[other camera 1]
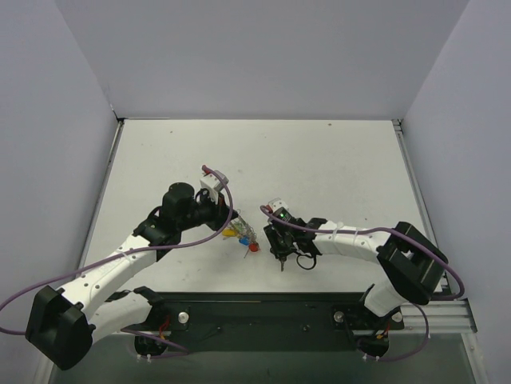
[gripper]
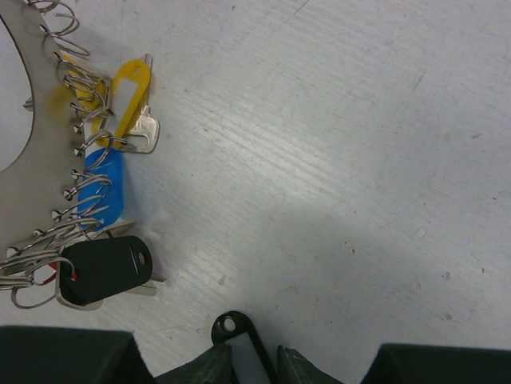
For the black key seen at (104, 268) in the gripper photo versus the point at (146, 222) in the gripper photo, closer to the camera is the black key seen at (104, 268) in the gripper photo.
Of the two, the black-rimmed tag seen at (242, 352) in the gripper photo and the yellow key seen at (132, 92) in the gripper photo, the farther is the yellow key.
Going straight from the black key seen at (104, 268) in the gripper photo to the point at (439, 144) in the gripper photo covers 14.3 centimeters.
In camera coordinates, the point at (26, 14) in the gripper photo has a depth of 11.4 centimeters.
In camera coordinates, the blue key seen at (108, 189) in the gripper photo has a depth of 14.1 centimeters.
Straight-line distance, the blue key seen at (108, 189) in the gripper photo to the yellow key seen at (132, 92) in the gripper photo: 4.9 centimeters.
